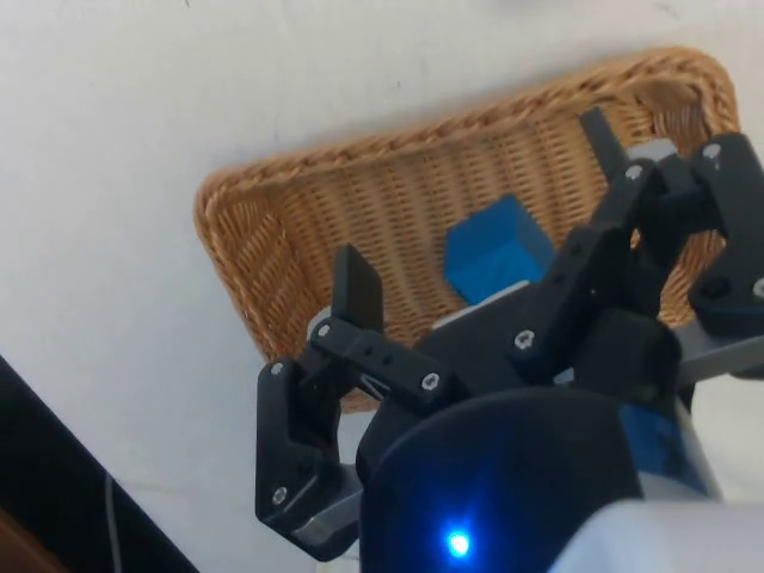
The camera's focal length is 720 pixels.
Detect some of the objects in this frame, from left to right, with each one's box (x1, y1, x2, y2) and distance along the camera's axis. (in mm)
- brown wicker basket: [196, 48, 739, 359], 470 mm
- blue cube: [444, 196, 555, 304], 410 mm

